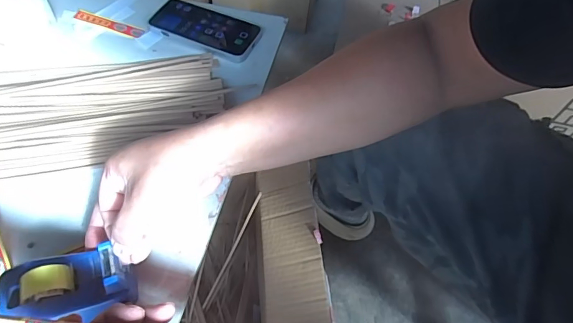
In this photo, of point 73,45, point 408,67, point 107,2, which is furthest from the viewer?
point 107,2

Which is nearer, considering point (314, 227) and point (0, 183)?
point (0, 183)

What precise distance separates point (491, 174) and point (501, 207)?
0.034m

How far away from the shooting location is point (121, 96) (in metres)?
0.468

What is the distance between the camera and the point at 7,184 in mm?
410

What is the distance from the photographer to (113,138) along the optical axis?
1.435ft

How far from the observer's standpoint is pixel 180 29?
1.797 feet

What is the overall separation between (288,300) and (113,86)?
363 millimetres

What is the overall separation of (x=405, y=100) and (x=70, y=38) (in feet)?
1.547

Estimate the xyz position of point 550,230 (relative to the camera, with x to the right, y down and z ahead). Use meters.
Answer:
(0.254, 0.066, 0.407)

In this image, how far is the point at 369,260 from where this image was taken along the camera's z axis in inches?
33.80

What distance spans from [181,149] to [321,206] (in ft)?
1.804

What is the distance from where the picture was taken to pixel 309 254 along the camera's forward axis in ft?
1.860

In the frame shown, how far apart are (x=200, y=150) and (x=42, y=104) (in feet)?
0.865

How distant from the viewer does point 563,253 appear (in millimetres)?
397

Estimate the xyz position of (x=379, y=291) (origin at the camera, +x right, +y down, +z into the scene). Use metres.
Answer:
(0.185, 0.260, 0.822)

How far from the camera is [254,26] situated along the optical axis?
22.50 inches

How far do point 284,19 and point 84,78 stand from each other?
29.9cm

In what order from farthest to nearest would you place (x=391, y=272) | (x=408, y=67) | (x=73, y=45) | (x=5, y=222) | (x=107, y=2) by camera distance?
(x=391, y=272) → (x=107, y=2) → (x=73, y=45) → (x=5, y=222) → (x=408, y=67)

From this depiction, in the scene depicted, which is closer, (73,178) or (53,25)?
(73,178)

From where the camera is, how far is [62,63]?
51.4 centimetres

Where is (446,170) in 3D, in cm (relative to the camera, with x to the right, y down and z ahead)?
(16.2, 0.9, 42.0)

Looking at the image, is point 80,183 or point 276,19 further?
point 276,19
